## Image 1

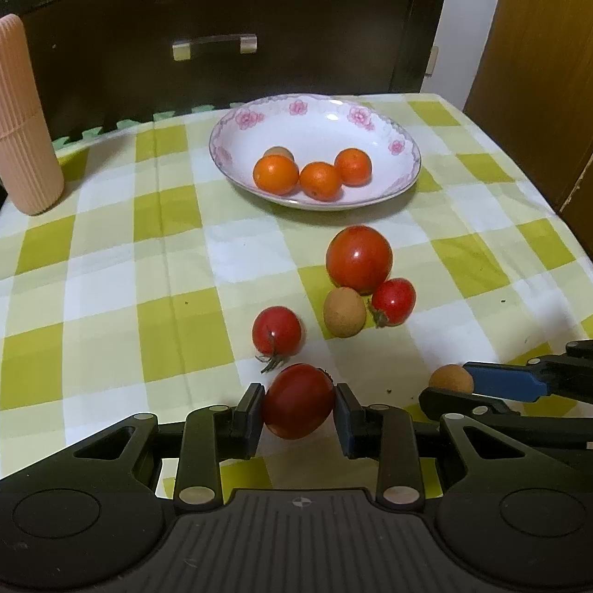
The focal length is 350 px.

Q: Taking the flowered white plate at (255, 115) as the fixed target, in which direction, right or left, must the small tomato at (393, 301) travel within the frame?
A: Left.
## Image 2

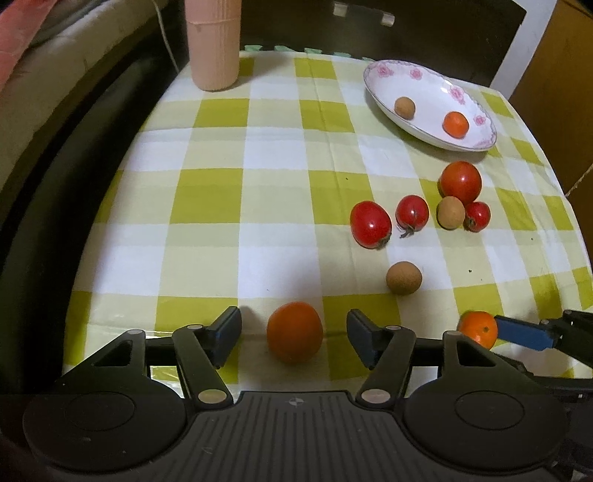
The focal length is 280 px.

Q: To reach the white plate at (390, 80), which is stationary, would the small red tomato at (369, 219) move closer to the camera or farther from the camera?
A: Farther.
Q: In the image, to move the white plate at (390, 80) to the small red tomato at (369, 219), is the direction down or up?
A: Down.
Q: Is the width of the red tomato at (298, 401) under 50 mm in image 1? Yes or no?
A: Yes.
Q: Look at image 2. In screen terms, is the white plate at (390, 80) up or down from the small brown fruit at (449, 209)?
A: Up.
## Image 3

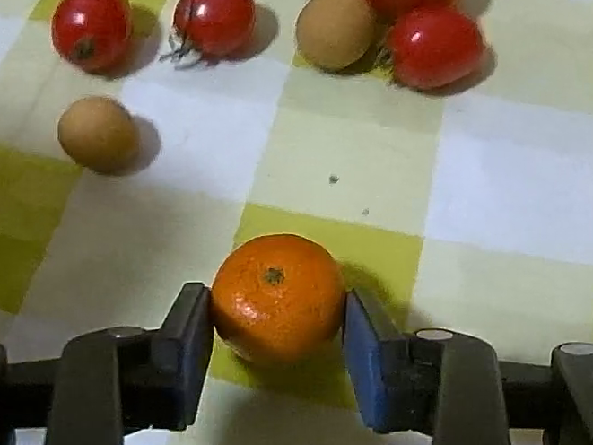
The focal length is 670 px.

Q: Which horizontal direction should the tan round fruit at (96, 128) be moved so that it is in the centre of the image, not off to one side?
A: Right.
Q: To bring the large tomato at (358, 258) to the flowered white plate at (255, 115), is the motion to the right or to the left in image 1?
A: Left.
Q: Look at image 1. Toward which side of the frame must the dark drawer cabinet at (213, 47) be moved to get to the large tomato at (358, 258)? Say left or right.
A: Right.
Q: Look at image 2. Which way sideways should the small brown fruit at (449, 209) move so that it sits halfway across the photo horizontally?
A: Left.
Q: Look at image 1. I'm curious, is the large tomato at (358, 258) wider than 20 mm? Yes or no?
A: Yes.
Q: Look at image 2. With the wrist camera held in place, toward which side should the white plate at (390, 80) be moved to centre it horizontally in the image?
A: Left.
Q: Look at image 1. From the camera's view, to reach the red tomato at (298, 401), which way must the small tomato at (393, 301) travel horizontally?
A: Left.
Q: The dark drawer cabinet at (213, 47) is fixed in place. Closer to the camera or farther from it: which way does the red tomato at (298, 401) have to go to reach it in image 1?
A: Farther.
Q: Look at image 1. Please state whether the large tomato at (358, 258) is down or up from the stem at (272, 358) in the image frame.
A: Up.
